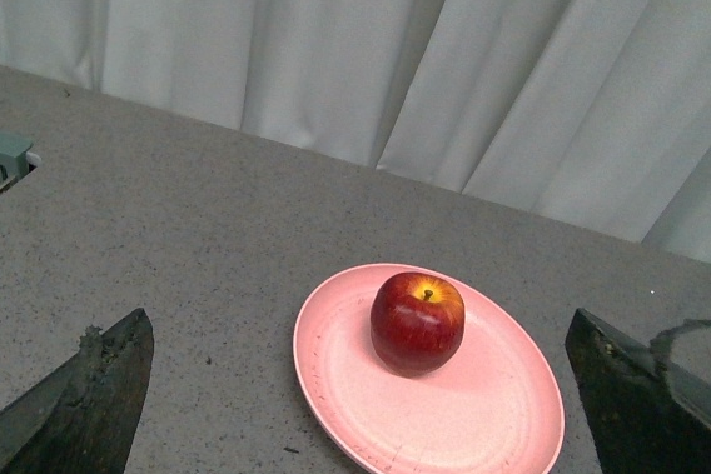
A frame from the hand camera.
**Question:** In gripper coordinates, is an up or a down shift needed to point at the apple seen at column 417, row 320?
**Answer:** You'd move down.

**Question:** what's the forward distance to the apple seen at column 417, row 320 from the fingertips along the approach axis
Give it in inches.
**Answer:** 8.5 in forward.

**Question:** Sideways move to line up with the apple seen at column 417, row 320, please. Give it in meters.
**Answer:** 0.071 m right or so.

